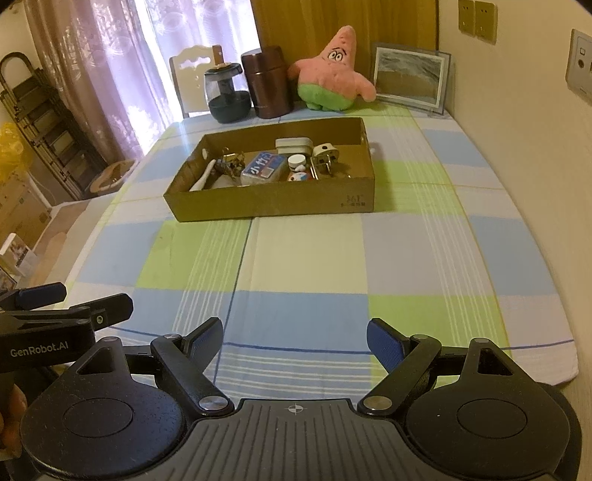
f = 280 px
Which would the camera see as farther away: the surface at <409, 387> or the surface at <506, 286>? the surface at <506, 286>
From the camera, how far is the surface at <503, 76>? approx. 34.7 centimeters
I'd like the distance from the camera to the surface at <424, 190>. approx. 44.3 centimeters
distance from camera to the surface at <257, 90>? approx. 67.3 centimeters
Straight-line distance, the surface at <487, 146> to the surface at <409, 387>? approx. 60.9 centimeters
quick check: the surface at <422, 98> or the surface at <487, 146> closer to cam? the surface at <487, 146>
